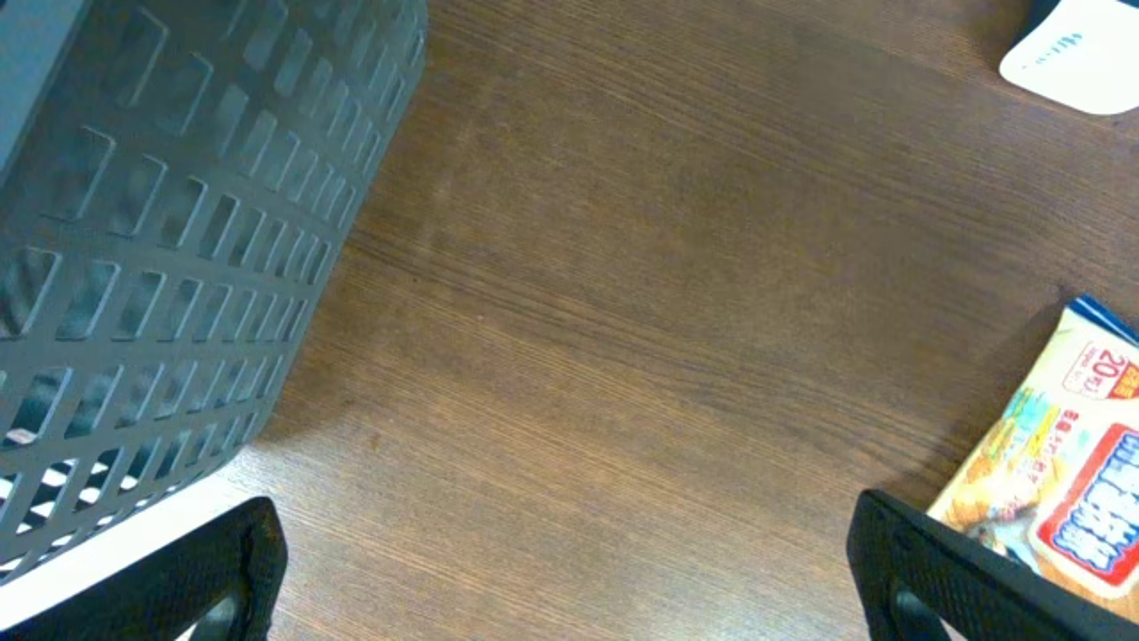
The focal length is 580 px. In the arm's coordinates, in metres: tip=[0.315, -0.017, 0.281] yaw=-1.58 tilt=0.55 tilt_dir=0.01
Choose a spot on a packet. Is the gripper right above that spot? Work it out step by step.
Packet: at (1038, 497)
Where the gripper would land: (571, 413)
Gap right in the picture ≈ 0.299 m
Gap up in the picture ≈ -0.049 m
Picture right, in the arm's axes = (cos(yaw), sin(yaw)) = (cos(-1.58), sin(-1.58)) = (-0.009, -1.000)
Picture up, in the arm's axes = (-sin(yaw), cos(yaw)) = (1.000, -0.009)
Move = gap right × picture right + gap up × picture up = 0.299 × (-0.009, -1.000) + (-0.049) × (1.000, -0.009) = (-0.052, -0.299) m
Target = tip + move = (0.315, -0.017) + (-0.052, -0.299) = (0.263, -0.316) m
Distance to move = √((-0.052)² + (-0.299)²) = 0.303 m
Lined up (within 0.02 m)? 0.303 ≥ 0.02, so no
